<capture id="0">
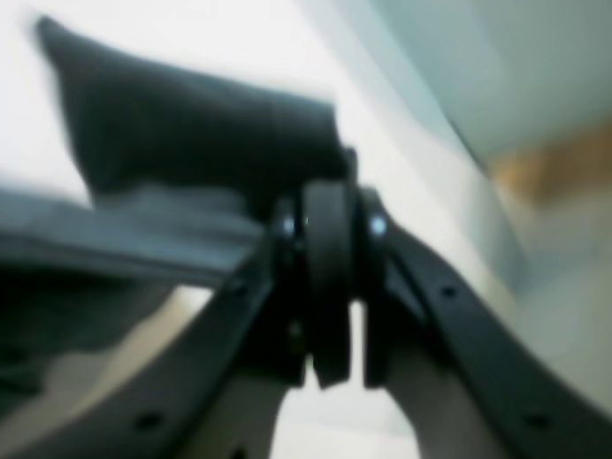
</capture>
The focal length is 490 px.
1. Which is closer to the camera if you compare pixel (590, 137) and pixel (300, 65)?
pixel (300, 65)
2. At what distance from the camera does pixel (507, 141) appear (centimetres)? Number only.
63.3
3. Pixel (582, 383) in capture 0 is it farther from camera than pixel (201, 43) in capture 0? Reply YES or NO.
YES.
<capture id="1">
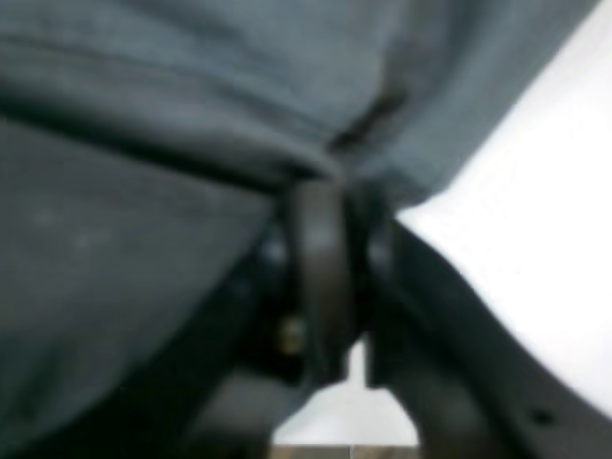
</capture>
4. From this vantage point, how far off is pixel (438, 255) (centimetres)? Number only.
9.1
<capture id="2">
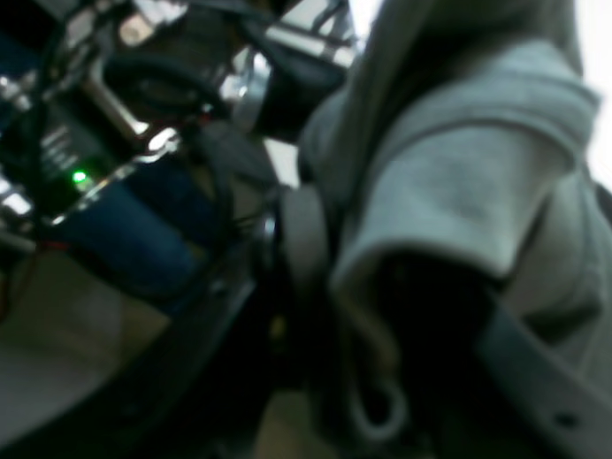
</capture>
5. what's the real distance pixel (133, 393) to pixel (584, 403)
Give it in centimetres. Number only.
5.7
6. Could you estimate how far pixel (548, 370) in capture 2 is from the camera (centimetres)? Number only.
6.3
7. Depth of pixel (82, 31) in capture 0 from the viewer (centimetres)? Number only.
33.5
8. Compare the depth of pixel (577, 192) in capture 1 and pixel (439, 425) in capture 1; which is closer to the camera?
pixel (439, 425) in capture 1
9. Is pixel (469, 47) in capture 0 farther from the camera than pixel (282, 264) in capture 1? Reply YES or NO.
YES.
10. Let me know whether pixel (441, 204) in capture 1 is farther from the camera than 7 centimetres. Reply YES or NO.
YES.
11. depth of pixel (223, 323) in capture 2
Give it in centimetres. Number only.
7.8
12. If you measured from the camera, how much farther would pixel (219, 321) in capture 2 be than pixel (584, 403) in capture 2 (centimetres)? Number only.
2.3
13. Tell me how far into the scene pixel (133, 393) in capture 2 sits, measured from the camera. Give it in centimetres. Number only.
6.3
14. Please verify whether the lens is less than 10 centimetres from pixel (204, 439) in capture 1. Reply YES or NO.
YES.
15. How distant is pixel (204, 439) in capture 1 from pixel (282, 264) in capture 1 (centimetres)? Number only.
4.1
